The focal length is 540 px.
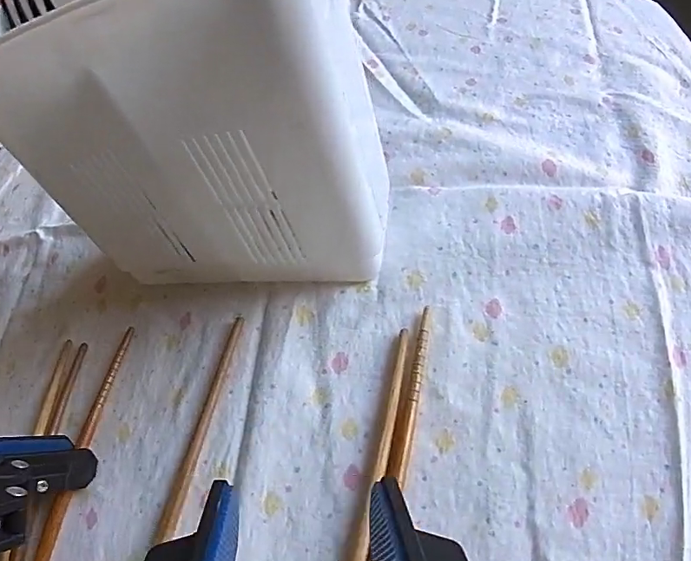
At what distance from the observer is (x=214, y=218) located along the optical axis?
0.212m

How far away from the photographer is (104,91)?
155mm

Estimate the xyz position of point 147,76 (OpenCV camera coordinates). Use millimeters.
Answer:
(-59, -65, 150)

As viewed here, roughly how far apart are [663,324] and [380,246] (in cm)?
12.9

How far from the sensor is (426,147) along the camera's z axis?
0.926 feet

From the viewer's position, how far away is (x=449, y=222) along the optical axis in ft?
0.817

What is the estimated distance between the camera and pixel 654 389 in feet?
0.612

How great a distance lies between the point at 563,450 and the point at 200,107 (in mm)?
175

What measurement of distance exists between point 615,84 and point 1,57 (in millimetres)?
321

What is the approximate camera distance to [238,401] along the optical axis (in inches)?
8.79

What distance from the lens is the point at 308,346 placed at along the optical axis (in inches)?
9.09

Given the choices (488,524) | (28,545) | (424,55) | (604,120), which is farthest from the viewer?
(424,55)

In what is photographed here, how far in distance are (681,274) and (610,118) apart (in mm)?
110

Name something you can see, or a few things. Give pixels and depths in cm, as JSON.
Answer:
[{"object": "black fork", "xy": [23, 0], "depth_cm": 17.6}, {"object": "caddy", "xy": [207, 143], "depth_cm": 17.5}, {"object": "single chopstick", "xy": [203, 422], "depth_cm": 21.7}]

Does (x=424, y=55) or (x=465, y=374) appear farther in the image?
(x=424, y=55)

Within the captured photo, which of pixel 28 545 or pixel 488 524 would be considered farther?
pixel 28 545

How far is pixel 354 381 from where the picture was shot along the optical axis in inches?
8.57

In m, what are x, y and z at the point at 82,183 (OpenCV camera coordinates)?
(-0.107, -0.044, 0.200)
